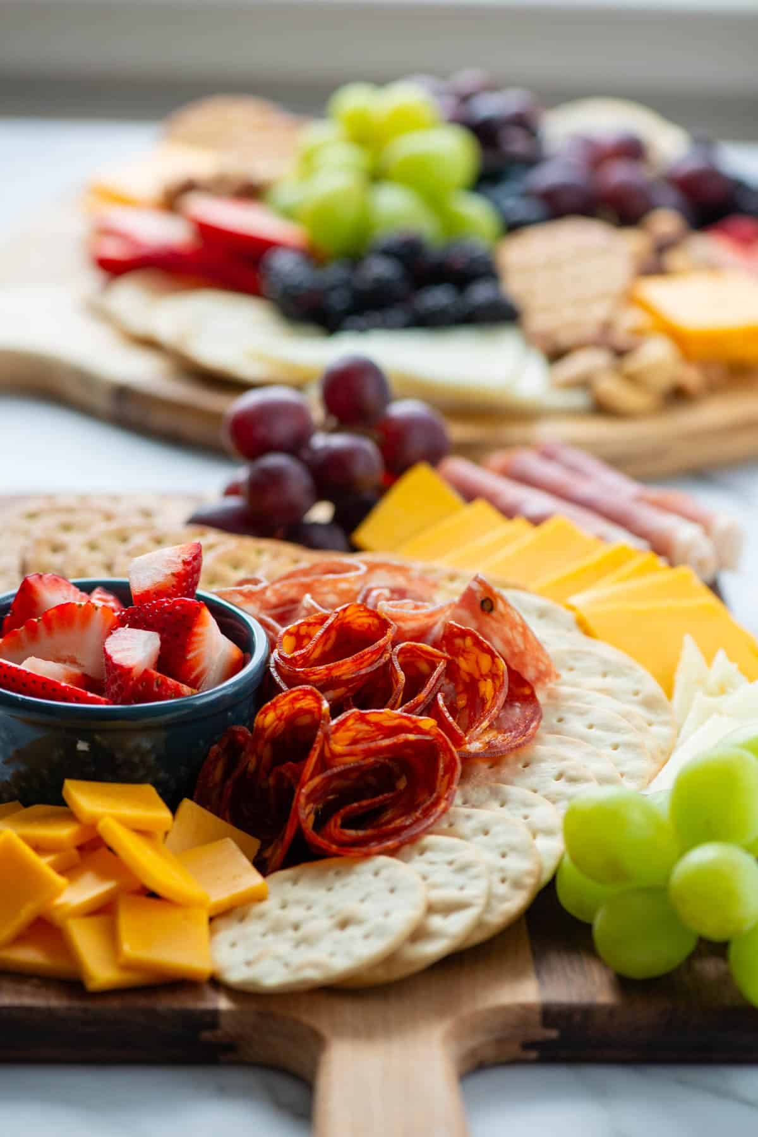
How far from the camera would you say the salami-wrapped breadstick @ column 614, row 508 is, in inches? ~27.5 in
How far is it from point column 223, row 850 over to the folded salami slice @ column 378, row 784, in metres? ~0.044 m
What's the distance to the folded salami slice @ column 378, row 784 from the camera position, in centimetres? ~51.1 cm
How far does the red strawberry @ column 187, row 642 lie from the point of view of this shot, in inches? ~19.8 in
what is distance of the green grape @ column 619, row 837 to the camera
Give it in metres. ~0.461 m
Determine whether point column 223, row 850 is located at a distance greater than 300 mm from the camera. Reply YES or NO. YES
